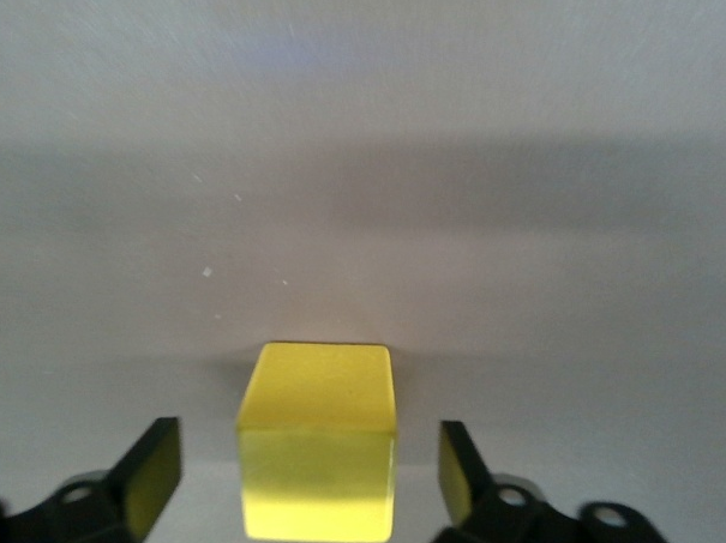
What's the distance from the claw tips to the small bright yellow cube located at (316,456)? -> 0.024 m
